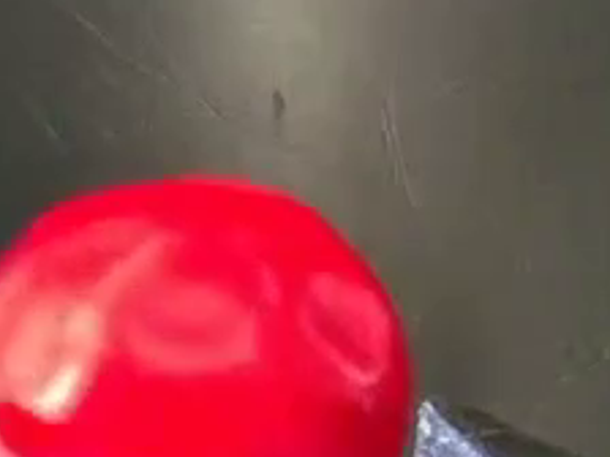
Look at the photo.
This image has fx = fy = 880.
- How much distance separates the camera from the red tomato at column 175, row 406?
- Depth: 102 mm.
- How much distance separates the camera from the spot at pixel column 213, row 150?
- Depth: 161 mm.
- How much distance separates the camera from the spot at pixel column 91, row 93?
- Depth: 158 mm.
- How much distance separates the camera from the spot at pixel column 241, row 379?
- Depth: 104 mm.
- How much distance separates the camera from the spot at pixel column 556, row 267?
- Depth: 169 mm.
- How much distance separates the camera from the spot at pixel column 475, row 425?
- Depth: 101 mm.
